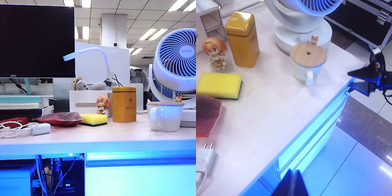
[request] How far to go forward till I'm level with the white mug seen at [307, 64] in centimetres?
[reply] 42.0 centimetres.
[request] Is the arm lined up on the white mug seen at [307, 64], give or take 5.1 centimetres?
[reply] Nope.
